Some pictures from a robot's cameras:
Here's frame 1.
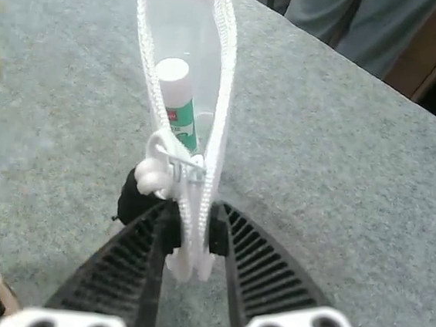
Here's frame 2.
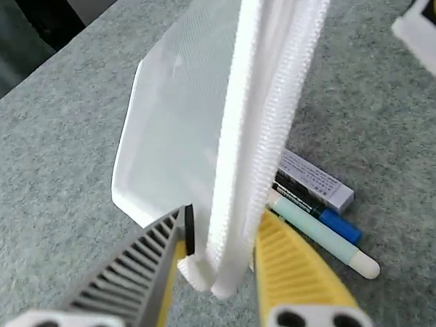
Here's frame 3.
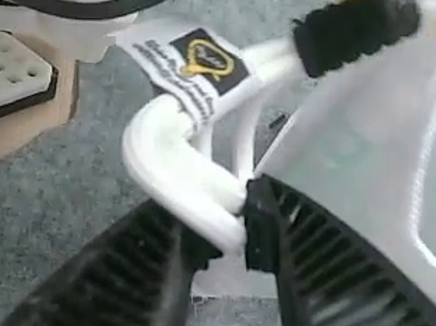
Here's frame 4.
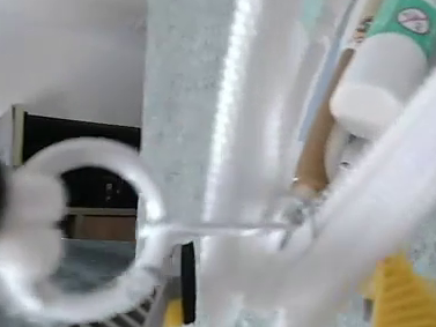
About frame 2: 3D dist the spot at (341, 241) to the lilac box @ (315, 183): 4.0 cm
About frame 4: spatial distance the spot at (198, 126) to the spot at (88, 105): 165.7 cm
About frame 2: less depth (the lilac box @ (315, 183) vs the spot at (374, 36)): the lilac box @ (315, 183)
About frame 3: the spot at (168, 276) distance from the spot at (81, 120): 22.8 cm
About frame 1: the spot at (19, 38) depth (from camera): 41.0 cm
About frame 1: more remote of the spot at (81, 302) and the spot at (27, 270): the spot at (27, 270)
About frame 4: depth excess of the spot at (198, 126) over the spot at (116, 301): 34.4 cm
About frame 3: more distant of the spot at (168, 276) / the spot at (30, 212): the spot at (30, 212)
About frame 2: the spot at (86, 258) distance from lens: 25.7 cm
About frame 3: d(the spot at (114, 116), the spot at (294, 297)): 24.3 cm
